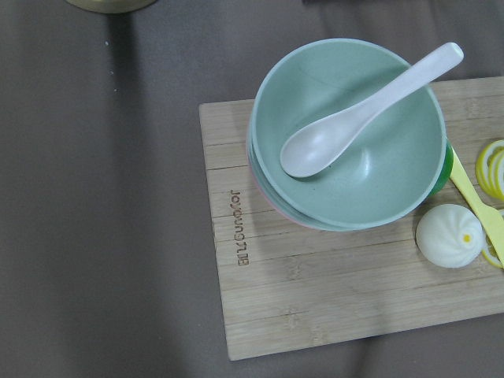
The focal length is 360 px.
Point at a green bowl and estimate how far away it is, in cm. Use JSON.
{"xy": [386, 165], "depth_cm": 28.9}
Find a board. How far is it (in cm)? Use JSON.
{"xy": [315, 292], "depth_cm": 34.3}
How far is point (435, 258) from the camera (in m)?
0.338
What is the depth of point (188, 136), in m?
0.351
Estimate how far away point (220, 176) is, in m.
0.341
